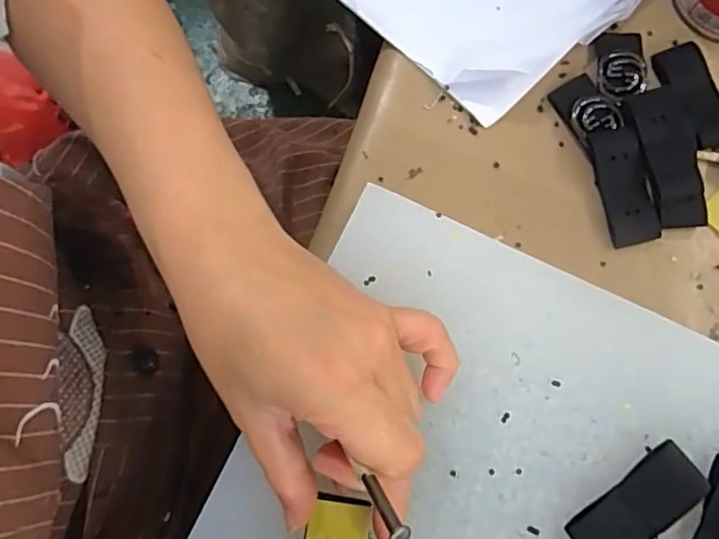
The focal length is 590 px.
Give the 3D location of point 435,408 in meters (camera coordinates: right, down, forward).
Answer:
(0.034, 0.061, 0.264)

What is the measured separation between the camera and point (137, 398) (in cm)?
32.7

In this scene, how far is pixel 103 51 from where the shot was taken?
0.851 feet

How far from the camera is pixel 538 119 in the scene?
325mm

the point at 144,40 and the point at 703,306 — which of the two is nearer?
the point at 144,40

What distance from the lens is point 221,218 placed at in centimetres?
24.0

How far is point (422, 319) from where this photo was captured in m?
0.252

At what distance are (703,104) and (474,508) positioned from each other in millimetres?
248

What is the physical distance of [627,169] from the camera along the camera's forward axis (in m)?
0.306

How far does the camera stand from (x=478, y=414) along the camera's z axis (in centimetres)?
26.4

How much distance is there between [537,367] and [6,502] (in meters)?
0.215

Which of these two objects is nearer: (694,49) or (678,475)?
(678,475)

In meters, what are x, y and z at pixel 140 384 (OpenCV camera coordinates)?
(-0.115, 0.061, 0.329)

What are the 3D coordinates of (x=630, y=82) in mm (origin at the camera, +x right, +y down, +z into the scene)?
(153, -105, 318)

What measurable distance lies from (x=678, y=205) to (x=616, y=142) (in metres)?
0.047

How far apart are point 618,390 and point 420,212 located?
0.121m

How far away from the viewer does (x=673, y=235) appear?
30.7cm

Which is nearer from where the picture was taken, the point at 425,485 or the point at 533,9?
the point at 425,485

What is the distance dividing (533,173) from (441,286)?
9.6 centimetres

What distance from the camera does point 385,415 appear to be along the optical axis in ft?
0.680

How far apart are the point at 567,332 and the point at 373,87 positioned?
172 mm
